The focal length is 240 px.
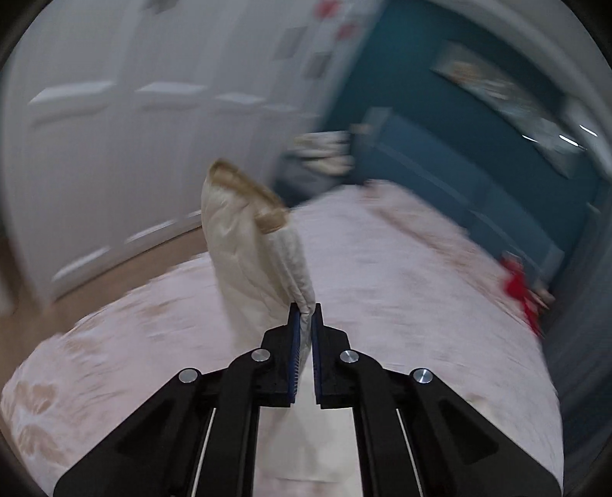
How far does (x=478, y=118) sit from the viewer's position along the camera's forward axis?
1.254 meters

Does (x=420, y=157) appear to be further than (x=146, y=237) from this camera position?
Yes

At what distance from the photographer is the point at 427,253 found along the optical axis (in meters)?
1.168

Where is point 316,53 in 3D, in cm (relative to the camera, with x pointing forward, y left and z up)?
(119.1, -7.3, 130.7)

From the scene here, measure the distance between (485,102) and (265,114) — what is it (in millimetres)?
1670

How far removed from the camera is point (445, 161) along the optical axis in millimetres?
1438

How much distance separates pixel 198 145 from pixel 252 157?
1.641 ft

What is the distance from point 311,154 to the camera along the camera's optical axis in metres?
1.670

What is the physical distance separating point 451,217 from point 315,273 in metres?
1.391

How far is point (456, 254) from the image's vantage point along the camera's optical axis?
48.27 inches

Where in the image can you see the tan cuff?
[248,194]

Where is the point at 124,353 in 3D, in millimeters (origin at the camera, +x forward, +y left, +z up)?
(252, 272, -157)

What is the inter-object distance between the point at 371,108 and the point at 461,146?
749mm

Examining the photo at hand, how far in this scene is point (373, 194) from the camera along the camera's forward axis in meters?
1.347

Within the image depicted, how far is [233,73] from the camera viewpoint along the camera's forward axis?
843 mm

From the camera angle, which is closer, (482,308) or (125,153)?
(125,153)

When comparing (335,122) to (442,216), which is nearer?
(442,216)

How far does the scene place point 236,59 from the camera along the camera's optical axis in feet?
2.586
